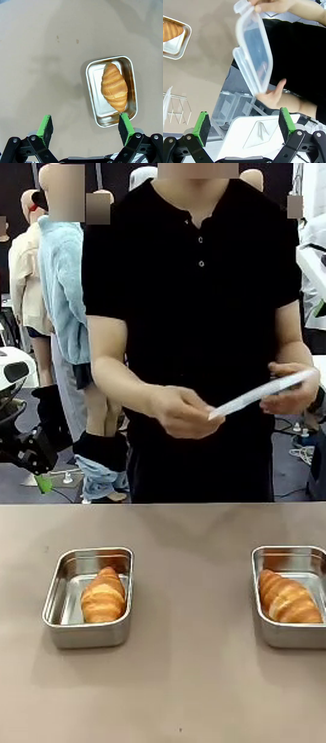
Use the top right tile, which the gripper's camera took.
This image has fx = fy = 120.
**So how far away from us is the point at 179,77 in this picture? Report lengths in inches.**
roughly 17.8 inches

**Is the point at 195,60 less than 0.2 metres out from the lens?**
no

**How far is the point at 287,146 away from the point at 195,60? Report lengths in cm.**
roughly 47.8 centimetres

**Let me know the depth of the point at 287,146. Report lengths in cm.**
roughly 7.3 centimetres

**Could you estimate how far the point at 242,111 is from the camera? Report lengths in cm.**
roughly 208.4 centimetres

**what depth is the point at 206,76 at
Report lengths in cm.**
roughly 53.1 centimetres

